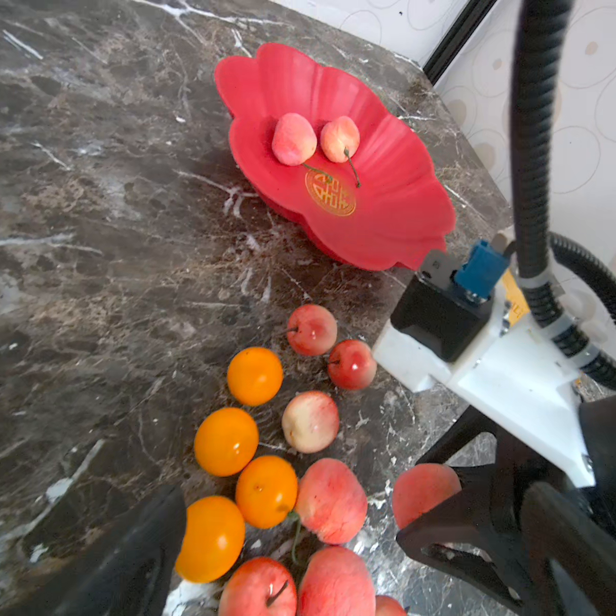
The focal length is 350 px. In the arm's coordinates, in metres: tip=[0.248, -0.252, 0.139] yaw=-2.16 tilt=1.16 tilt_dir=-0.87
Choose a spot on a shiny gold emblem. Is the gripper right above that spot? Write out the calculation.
Shiny gold emblem: pixel (334, 197)
Going straight down, the gripper lands at: (238, 528)
Gap right in the image ≈ 0.053 m
Gap up in the image ≈ 0.279 m
Image right, in the arm's axes = (cos(yaw), sin(yaw)) = (cos(-2.16), sin(-2.16)) = (-0.556, -0.831)
Image up, in the arm's axes = (-sin(yaw), cos(yaw)) = (0.831, -0.556)
Move = gap right · image right + gap up · image up = 0.053 · (-0.556, -0.831) + 0.279 · (0.831, -0.556) = (0.202, -0.199) m
Target = tip + move = (0.248, -0.252) + (0.202, -0.199) = (0.450, -0.451) m
Length of the move = √(0.202² + (-0.199)²) = 0.284 m
Lined up (within 0.02 m)? 0.284 ≥ 0.02, so no
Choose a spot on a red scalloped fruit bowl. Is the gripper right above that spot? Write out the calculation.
Red scalloped fruit bowl: pixel (375, 225)
Going straight down, the gripper lands at: (238, 528)
Gap right in the image ≈ 0.103 m
Gap up in the image ≈ 0.266 m
Image right, in the arm's axes = (cos(yaw), sin(yaw)) = (cos(-2.16), sin(-2.16)) = (-0.556, -0.831)
Image up, in the arm's axes = (-sin(yaw), cos(yaw)) = (0.831, -0.556)
Move = gap right · image right + gap up · image up = 0.103 · (-0.556, -0.831) + 0.266 · (0.831, -0.556) = (0.164, -0.233) m
Target = tip + move = (0.248, -0.252) + (0.164, -0.233) = (0.412, -0.485) m
Length of the move = √(0.164² + (-0.233)²) = 0.285 m
Lined up (within 0.02 m)? 0.285 ≥ 0.02, so no
